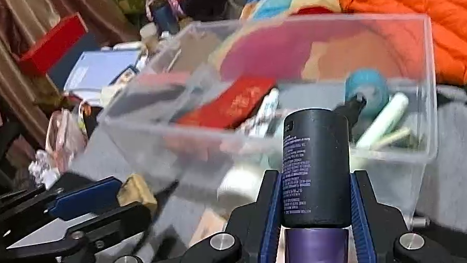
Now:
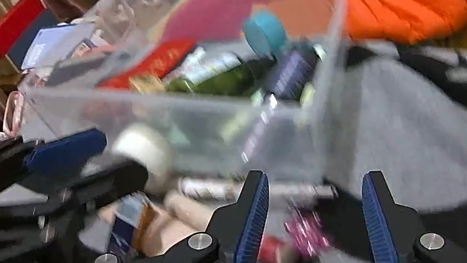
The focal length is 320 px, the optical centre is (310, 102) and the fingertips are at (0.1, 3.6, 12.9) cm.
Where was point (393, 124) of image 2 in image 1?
out of view
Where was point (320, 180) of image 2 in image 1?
[412, 211]
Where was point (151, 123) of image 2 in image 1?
[251, 163]
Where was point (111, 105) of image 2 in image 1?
[198, 142]
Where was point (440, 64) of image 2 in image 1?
out of view
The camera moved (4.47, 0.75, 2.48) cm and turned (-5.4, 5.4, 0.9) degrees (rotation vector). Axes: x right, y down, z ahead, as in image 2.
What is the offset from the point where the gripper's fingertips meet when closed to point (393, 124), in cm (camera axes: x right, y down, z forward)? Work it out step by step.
Same point in image 1: out of view, so can't triangulate
Depth ~ 21.2 cm
Right of the camera = (x - centre x) * depth / focal length = (393 - 310) * 21.2 / 320 = 5.5 cm
Down from the camera = (y - centre y) * depth / focal length = (124 - 102) * 21.2 / 320 = 1.5 cm
Offset = (right, down, depth) - fingertips = (5.5, 1.5, 21.2) - (0.1, 3.6, 12.9) = (5.4, -2.1, 8.3) cm
Would closing now pinch that exact spot? no
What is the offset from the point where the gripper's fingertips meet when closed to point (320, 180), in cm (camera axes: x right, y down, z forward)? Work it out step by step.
Same point in image 1: (412, 211)
Lens distortion: too large to triangulate
Depth ~ 18.3 cm
Right of the camera = (x - centre x) * depth / focal length = (320 - 310) * 18.3 / 320 = 0.6 cm
Down from the camera = (y - centre y) * depth / focal length = (180 - 102) * 18.3 / 320 = 4.5 cm
Offset = (right, down, depth) - fingertips = (0.6, 4.5, 18.3) - (0.1, 3.6, 12.9) = (0.5, 0.9, 5.4) cm
Would closing now pinch that exact spot? no
